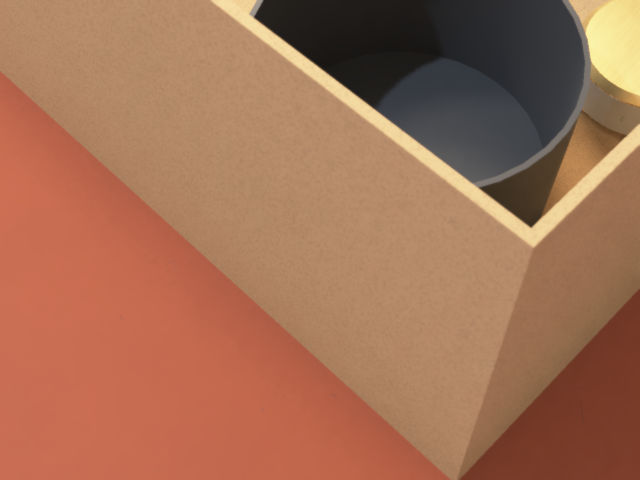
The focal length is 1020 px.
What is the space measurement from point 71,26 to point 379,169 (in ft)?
0.67

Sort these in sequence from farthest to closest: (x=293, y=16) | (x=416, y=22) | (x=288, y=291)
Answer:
1. (x=416, y=22)
2. (x=293, y=16)
3. (x=288, y=291)

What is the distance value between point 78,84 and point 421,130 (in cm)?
19.3

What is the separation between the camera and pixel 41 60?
0.54 metres

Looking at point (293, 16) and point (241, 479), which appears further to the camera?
point (293, 16)

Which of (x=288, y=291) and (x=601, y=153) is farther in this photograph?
(x=601, y=153)

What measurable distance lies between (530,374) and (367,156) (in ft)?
0.52

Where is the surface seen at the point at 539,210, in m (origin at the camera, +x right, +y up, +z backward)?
(0.114, 0.015, -0.530)

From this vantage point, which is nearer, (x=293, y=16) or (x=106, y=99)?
(x=106, y=99)

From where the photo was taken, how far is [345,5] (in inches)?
22.63

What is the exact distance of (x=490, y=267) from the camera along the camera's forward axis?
32.4cm

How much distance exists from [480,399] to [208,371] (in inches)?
6.62

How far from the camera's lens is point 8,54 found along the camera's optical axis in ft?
1.91

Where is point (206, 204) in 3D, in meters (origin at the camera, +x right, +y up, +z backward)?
(-0.055, 0.017, -0.493)

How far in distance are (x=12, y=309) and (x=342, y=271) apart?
20.8 centimetres

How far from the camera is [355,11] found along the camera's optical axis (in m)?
0.58

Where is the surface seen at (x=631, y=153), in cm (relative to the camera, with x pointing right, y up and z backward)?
(9.6, 2.7, -31.6)

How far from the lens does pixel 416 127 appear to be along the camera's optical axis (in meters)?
0.59

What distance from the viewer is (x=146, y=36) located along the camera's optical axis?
1.353 feet

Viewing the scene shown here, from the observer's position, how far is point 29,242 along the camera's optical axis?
1.827ft

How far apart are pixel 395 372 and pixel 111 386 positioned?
15.3 cm

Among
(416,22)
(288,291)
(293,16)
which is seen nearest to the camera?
(288,291)

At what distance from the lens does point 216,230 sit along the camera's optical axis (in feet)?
1.66
